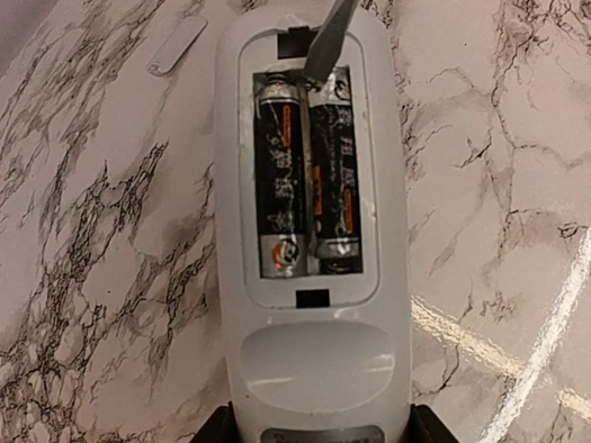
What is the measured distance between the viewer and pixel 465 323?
181 millimetres

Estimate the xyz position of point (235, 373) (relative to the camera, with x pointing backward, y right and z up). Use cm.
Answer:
(-8.0, -1.4, -3.4)

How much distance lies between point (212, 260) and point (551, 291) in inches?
7.72

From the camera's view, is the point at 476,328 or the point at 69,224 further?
the point at 69,224

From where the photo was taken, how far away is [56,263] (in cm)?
25.8

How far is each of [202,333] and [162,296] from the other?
0.04 metres

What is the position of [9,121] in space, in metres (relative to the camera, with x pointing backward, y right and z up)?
(-0.326, -0.313, 0.108)

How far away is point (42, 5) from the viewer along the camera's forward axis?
373 millimetres

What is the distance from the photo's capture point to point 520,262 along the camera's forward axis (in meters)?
0.18

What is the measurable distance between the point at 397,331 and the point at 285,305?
25 mm

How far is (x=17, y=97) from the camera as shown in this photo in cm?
33.4

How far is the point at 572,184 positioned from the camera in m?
0.18

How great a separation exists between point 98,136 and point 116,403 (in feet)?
0.66

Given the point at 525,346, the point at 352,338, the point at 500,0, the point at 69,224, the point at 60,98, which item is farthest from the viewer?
the point at 60,98

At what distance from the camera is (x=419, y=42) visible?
0.745 ft

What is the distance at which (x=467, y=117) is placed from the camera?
207mm

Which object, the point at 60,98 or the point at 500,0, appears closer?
the point at 500,0

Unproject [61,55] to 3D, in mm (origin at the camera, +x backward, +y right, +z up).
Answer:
(-327, -250, 175)

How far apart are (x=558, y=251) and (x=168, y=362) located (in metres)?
0.24

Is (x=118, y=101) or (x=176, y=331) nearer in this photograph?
(x=176, y=331)

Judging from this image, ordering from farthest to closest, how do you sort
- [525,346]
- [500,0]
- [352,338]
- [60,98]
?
[60,98] > [500,0] > [525,346] > [352,338]

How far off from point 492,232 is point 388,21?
160 mm

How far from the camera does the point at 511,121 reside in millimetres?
199
